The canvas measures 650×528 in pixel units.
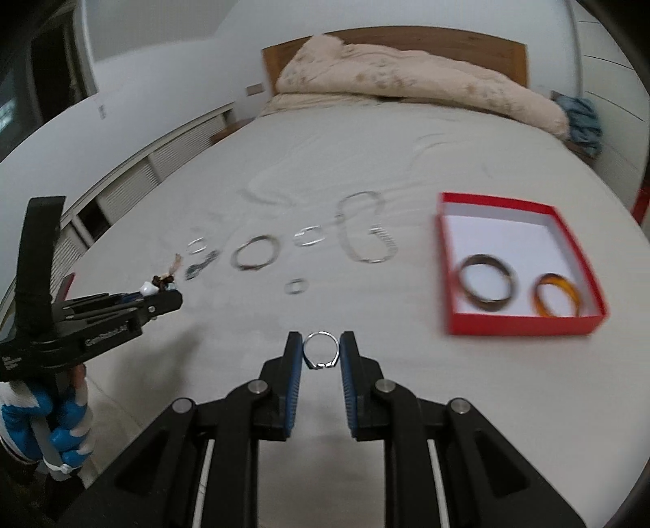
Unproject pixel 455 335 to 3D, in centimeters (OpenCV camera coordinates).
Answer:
(12.8, 6.0, 21.1)

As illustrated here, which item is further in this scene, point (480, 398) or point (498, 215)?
point (498, 215)

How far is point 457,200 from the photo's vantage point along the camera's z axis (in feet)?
1.017

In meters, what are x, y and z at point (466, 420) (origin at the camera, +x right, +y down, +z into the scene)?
(0.042, 0.042, 0.054)

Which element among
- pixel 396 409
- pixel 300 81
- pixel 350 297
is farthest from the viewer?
pixel 300 81

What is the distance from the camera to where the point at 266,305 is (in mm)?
281

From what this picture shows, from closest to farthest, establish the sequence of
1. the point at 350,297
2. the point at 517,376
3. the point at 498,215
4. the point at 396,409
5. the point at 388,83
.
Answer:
the point at 396,409, the point at 517,376, the point at 350,297, the point at 498,215, the point at 388,83

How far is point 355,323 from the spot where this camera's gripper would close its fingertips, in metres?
0.121

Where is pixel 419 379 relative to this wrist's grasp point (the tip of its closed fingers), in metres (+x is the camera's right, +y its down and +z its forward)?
(0.084, 0.056, 0.062)

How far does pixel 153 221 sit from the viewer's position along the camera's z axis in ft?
1.769

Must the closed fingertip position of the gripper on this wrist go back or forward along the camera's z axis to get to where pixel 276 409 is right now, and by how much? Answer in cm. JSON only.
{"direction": "back", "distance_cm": 5.9}

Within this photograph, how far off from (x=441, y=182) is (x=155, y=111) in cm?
171.2

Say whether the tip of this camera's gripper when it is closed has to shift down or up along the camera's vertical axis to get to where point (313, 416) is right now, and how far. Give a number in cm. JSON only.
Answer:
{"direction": "down", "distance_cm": 8.4}

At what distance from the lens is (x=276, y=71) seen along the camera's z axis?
138.5 centimetres

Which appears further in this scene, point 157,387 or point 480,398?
point 157,387

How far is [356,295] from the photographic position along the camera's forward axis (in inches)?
10.57

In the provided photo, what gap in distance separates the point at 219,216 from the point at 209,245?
0.297 ft

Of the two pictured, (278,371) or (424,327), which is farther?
(424,327)

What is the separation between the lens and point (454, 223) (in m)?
0.315

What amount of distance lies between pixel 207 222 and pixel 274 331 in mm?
310

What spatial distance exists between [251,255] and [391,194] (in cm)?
24.8

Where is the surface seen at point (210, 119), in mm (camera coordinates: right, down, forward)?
(-895, -1236, 1574)

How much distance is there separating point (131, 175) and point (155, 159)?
0.676 ft

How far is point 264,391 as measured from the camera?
0.237ft

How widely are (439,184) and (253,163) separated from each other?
1.653ft

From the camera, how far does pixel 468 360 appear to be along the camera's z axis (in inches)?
7.52

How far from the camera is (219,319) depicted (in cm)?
27.8
